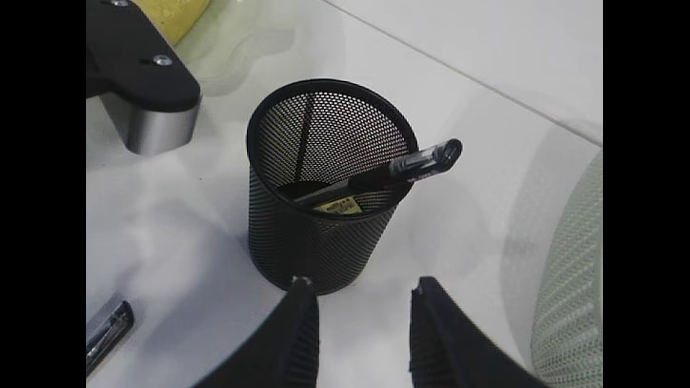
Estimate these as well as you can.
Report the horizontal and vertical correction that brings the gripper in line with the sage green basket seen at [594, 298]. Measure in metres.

Right by 0.111 m, down by 0.065 m.

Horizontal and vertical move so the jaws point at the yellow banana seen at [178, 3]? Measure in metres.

Left by 0.132 m, up by 0.057 m.

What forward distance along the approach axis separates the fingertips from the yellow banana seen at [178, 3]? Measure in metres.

0.279 m.

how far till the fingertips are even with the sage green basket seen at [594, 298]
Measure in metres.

0.080 m.

